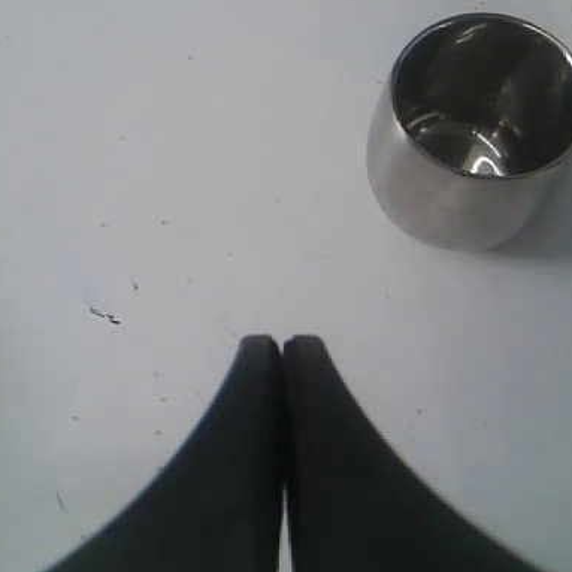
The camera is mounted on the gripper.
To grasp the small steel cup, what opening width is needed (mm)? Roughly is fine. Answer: About 65 mm
